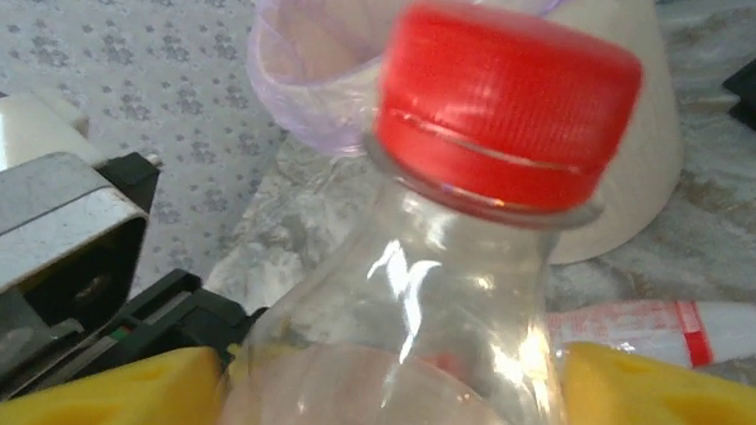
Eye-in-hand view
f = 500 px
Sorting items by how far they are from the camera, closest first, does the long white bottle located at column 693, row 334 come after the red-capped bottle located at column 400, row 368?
Yes

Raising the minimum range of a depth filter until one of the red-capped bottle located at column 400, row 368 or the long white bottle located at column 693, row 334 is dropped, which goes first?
The red-capped bottle

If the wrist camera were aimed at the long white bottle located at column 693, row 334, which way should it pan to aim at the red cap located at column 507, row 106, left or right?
Left

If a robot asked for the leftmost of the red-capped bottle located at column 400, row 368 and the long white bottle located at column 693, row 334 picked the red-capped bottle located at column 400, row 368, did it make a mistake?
No

